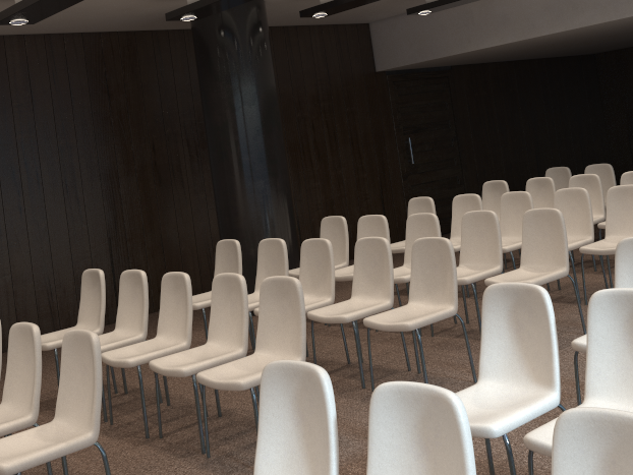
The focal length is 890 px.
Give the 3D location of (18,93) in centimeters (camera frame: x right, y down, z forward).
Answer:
(-307, -148, 915)

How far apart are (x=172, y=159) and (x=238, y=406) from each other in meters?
4.81

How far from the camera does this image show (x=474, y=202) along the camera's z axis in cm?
872

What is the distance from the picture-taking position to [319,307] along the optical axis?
6.57 metres

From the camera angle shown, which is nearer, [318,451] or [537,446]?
[318,451]

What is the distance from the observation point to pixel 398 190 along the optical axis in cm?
1254

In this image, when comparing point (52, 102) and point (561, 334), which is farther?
point (52, 102)

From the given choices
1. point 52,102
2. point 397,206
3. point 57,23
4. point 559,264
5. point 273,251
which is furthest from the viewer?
point 397,206

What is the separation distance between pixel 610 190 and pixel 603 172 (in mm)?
2858

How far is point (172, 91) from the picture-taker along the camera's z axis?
10.3 metres

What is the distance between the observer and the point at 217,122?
29.3ft

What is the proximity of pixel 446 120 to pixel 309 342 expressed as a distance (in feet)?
21.5

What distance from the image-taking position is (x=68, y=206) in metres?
9.52

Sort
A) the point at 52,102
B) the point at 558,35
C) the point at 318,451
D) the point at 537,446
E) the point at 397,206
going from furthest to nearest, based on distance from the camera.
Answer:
the point at 397,206
the point at 558,35
the point at 52,102
the point at 537,446
the point at 318,451

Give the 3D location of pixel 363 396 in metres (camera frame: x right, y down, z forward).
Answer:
(0.30, 0.98, 5.84)

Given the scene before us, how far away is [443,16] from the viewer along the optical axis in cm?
1116

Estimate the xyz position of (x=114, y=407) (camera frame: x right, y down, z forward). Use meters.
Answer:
(-1.39, 1.15, 6.50)

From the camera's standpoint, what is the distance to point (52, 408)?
6729mm

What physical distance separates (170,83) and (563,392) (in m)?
6.42

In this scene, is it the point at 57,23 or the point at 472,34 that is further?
the point at 472,34

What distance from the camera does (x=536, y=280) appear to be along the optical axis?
20.4 feet

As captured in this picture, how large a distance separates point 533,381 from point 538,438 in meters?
0.59

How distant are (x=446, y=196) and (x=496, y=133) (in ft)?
5.06
